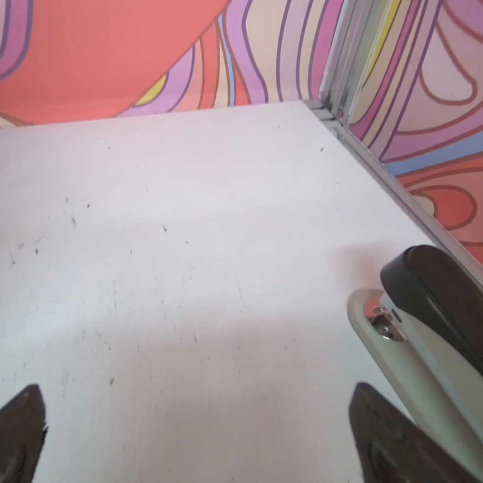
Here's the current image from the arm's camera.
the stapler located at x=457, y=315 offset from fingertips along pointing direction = 48 mm.
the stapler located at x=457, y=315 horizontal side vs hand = Right.
